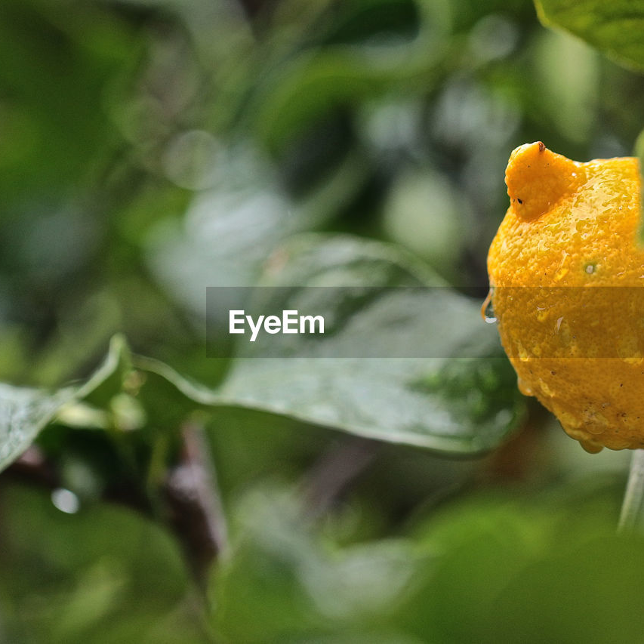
width across the out-of-focus leaf @ <355, 352> = 52 mm
front-most of the yellow lemon @ <607, 312>, the out-of-focus leaf @ <355, 352> = the yellow lemon
